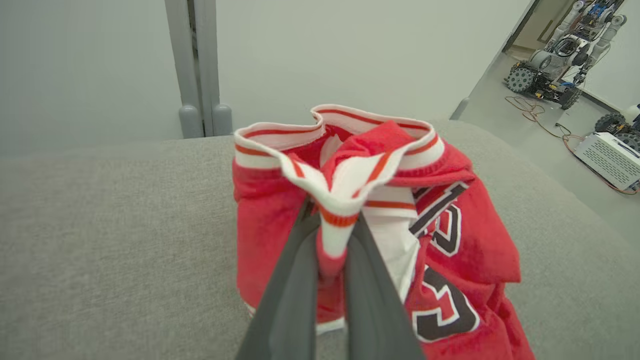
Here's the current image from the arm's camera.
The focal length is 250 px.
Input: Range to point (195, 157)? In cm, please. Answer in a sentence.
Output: Point (195, 157) has a depth from the camera of 26 centimetres.
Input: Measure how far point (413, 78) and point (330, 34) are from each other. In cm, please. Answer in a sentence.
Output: The 3D distance between point (413, 78) and point (330, 34) comes to 35 centimetres.
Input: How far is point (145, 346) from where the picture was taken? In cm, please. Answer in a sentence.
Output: The distance between the lens and point (145, 346) is 13 centimetres.
